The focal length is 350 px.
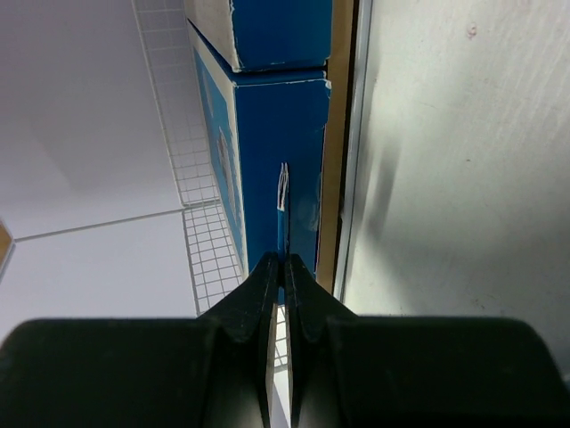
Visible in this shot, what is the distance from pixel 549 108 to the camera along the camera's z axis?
0.07 m

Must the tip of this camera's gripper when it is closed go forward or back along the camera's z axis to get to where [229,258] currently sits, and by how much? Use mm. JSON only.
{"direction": "forward", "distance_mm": 150}

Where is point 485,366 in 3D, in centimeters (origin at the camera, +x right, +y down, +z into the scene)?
(1.8, 1.3, 3.0)

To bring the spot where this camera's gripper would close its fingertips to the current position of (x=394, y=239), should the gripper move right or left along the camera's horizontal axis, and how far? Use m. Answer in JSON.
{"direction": "right", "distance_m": 0.045}

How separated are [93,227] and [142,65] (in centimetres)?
16.4

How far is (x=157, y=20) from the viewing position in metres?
0.27

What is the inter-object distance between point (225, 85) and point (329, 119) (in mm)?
41

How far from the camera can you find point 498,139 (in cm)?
8.0

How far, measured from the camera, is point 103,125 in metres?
0.31

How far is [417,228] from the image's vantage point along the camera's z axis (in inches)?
4.60

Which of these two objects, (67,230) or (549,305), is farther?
(67,230)

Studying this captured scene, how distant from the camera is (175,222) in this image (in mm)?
357

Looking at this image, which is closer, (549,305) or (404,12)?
(549,305)

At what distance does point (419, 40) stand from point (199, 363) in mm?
100

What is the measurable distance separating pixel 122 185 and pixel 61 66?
117mm

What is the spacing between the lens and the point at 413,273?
0.12 m

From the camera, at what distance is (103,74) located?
287mm

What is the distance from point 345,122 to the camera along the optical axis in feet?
0.46

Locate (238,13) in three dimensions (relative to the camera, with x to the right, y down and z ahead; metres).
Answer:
(-0.014, -0.060, 0.105)

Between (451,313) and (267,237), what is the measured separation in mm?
74

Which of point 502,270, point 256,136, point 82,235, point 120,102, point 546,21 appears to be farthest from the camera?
point 82,235

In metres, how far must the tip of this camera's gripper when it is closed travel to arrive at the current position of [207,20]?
0.11

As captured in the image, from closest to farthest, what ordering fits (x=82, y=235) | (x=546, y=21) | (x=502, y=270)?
(x=546, y=21) < (x=502, y=270) < (x=82, y=235)

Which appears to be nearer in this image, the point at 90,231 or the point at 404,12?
the point at 404,12

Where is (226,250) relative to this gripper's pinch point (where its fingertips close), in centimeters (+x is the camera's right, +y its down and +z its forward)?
(-4.7, 1.4, 15.9)

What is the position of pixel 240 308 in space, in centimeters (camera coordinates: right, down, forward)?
(-1.0, 2.4, 8.7)

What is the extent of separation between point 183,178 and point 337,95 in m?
0.25
